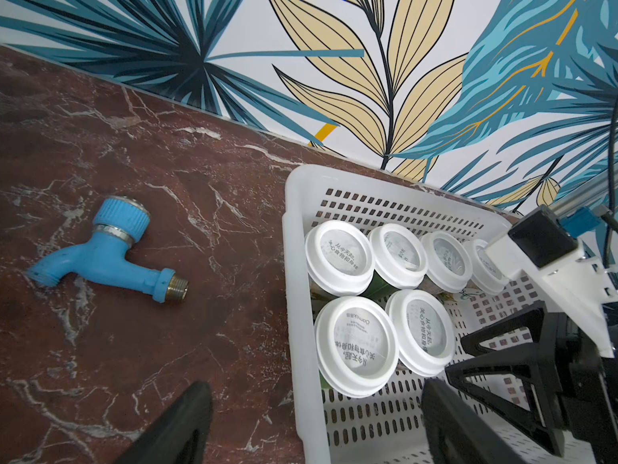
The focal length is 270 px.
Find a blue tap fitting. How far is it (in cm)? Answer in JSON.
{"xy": [94, 258], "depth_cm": 21.6}
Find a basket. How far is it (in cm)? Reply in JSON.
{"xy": [366, 436], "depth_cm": 25.2}
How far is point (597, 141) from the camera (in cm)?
56.2
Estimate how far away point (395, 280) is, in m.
0.267
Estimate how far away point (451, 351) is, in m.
0.240
